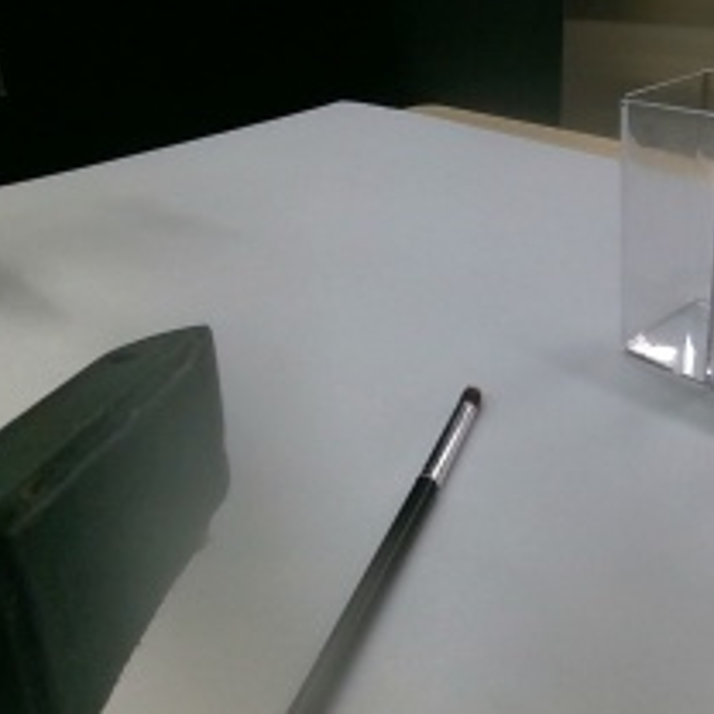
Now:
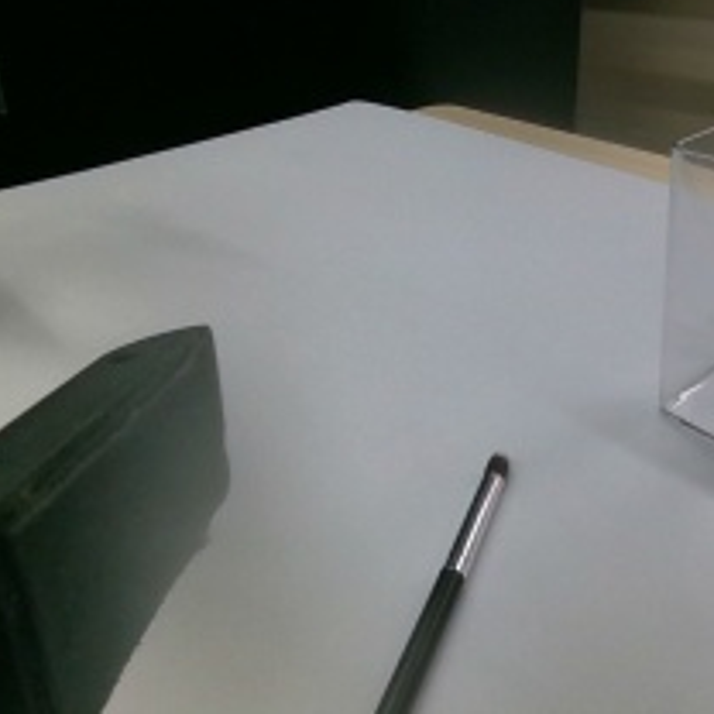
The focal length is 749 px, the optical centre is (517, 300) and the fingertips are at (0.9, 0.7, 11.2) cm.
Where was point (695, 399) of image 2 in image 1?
[653, 340]
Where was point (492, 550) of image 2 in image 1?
[465, 466]
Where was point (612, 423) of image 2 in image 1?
[578, 364]
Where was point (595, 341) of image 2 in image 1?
[564, 298]
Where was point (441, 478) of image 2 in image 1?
[417, 412]
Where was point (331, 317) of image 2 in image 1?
[318, 284]
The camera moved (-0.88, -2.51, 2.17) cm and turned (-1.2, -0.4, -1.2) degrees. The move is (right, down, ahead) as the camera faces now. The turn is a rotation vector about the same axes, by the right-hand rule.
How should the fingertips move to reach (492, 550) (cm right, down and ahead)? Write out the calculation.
In image 1: (465, 466)
Lens distortion: small
Without the rotation = (465, 466) rotated by (1.2, 0.4, 1.2) degrees = (467, 448)
Parallax in y = 448 - 550 = -102 px
Pixels from centre = 448 - 300 = 148 px
Depth = (focal length * move down - pixels from centre * move ahead) / parallax = (749 * (-2.51) - 148 * 2.17) / (-102) = (-1879.99 - 321.16) / (-102) = -2201.15 / (-102) = 21.6 cm
Right of the camera = (x - centre x) * depth / focal length = (492 - 517) * 21.6 / 749 = -0.7 cm
Down from the camera = (y - centre y) * depth / focal length = (550 - 300) * 21.6 / 749 = 7.2 cm
From the fingertips = (right, down, depth) - fingertips = (-0.7, 7.2, 21.6) - (0.9, 0.7, 11.2) = (-1.6, 6.5, 10.4) cm
If I closed now, would that point be between the fingertips? no
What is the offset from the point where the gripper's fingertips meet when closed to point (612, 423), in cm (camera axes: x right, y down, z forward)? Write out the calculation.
In image 1: (578, 364)
Lens distortion: small
Without the rotation = (578, 364) rotated by (1.2, 0.4, 1.2) degrees = (582, 350)
Parallax in y = 350 - 423 = -73 px
Pixels from centre = 350 - 300 = 50 px
Depth = (focal length * move down - pixels from centre * move ahead) / parallax = (749 * (-2.51) - 50 * 2.17) / (-73) = (-1879.99 - 108.5) / (-73) = -1988.49 / (-73) = 27.2 cm
Right of the camera = (x - centre x) * depth / focal length = (612 - 517) * 27.2 / 749 = 3.4 cm
Down from the camera = (y - centre y) * depth / focal length = (423 - 300) * 27.2 / 749 = 4.5 cm
From the fingertips = (right, down, depth) - fingertips = (3.4, 4.5, 27.2) - (0.9, 0.7, 11.2) = (2.5, 3.8, 16.0) cm
If I closed now, would that point be between the fingertips? no
